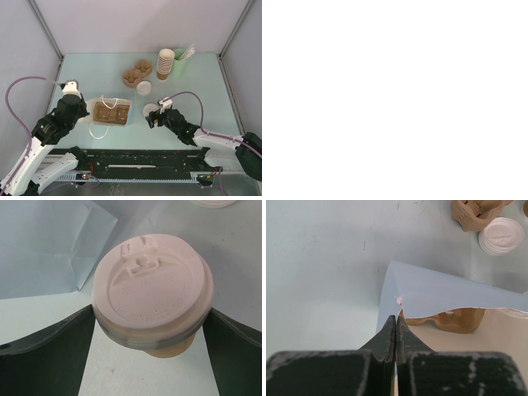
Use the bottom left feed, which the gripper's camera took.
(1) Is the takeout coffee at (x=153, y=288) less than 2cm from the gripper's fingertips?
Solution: no
